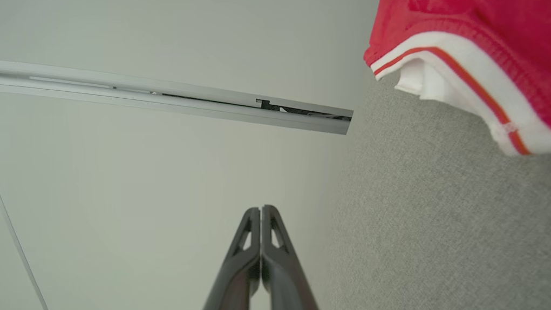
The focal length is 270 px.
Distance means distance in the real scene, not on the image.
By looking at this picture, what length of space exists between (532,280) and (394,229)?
11.7 cm

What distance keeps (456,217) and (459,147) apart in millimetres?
46

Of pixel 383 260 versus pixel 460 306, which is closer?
pixel 460 306

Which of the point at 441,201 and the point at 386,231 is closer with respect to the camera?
the point at 441,201

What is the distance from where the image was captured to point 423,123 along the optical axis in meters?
0.224

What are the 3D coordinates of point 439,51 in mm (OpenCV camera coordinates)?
(77, -48, 131)

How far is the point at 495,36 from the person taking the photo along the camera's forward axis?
114 millimetres

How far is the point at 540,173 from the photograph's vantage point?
0.427 ft

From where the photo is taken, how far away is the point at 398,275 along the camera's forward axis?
225 millimetres

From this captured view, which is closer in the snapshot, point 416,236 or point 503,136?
point 503,136

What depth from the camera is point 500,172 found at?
152 millimetres

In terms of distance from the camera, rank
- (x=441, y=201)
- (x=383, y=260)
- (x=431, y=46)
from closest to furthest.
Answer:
(x=431, y=46)
(x=441, y=201)
(x=383, y=260)

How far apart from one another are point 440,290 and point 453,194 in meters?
0.065

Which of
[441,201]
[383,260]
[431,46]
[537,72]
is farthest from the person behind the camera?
[383,260]

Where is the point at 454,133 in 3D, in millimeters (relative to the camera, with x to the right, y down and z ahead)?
(123, -14, 191)

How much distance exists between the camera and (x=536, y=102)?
0.343 feet

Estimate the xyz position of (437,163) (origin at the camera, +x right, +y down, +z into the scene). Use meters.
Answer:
(0.119, 0.007, 0.202)

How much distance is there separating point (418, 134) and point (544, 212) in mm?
112

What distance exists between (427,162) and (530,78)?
4.52 inches

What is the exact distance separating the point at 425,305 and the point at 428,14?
0.614ft

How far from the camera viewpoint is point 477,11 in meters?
0.124

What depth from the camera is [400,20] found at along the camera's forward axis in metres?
0.175

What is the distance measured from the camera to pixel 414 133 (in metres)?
0.233
